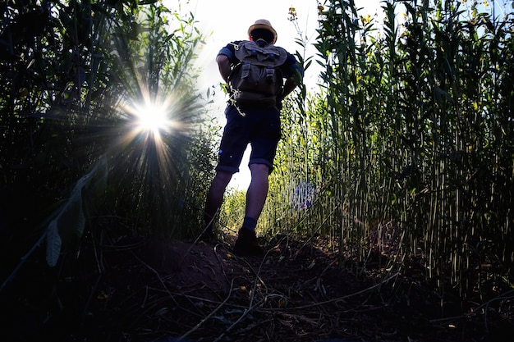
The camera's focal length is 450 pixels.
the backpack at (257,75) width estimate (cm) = 37.5
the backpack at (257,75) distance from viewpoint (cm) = 323.8
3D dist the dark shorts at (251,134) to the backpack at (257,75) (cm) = 44.5
